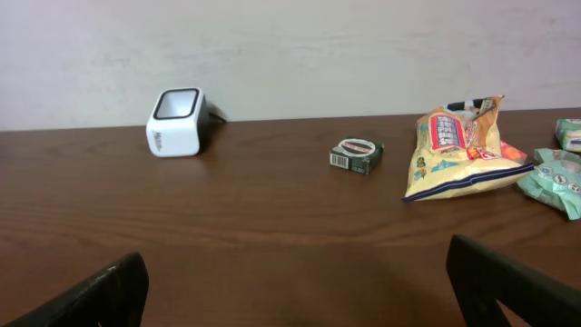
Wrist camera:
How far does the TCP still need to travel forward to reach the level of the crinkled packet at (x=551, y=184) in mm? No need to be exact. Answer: ~220 mm
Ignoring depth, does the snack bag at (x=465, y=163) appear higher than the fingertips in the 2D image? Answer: yes
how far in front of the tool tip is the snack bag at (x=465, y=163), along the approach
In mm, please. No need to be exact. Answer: ~245 mm
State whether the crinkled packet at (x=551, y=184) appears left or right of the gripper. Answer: right
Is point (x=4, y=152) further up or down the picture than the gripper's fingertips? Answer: up
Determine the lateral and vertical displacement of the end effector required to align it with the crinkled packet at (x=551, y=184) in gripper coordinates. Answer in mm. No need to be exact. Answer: right: 297 mm and down: 89 mm
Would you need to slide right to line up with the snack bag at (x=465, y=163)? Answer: yes
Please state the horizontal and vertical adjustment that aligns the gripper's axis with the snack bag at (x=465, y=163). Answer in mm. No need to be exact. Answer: right: 209 mm and down: 75 mm
